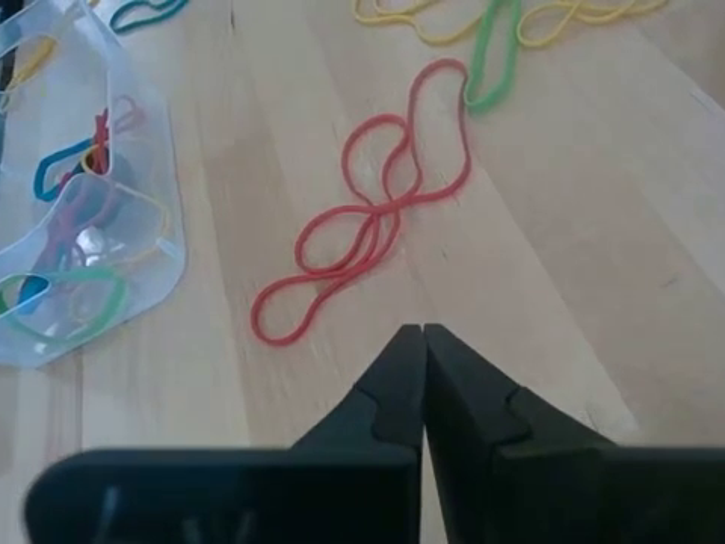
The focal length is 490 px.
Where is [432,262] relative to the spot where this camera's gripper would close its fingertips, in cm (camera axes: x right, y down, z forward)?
(1.6, -2.3, 10.4)

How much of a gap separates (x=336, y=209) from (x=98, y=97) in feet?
0.876

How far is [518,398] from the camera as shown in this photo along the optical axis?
7.0 cm

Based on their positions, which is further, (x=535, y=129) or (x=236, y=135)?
(x=236, y=135)

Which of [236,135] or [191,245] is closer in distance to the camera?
[191,245]

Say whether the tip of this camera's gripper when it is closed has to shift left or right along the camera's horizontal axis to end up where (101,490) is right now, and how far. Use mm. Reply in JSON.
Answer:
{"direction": "left", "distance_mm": 32}

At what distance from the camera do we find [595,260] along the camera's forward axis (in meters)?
0.186

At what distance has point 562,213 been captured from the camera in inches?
7.86

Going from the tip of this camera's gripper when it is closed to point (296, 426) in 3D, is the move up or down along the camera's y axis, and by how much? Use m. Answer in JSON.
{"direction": "down", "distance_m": 0.045}

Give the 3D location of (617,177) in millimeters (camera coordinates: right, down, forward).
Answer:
(104, -39, 197)

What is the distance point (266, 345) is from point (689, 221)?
18.1 centimetres

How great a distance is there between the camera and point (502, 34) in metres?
0.257

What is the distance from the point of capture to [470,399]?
0.234ft

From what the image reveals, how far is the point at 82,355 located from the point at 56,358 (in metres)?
0.020

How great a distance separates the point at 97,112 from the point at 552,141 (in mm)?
340

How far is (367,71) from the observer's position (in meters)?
0.284

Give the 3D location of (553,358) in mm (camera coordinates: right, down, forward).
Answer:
(69, 32, 176)

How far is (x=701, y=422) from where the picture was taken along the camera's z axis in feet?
0.494

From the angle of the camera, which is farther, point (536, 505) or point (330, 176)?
point (330, 176)

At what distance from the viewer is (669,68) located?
20.9cm

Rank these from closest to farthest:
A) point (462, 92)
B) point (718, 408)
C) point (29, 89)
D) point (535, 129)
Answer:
point (718, 408)
point (535, 129)
point (462, 92)
point (29, 89)

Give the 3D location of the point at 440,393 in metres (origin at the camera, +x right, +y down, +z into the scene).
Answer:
(0.014, 0.021, 0.086)

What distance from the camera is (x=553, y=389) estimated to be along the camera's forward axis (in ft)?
0.564

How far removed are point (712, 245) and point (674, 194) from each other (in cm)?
2.5

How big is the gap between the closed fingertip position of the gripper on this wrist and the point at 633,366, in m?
0.098

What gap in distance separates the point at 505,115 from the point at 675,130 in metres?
0.072

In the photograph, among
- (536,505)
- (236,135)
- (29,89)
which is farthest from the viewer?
(29,89)
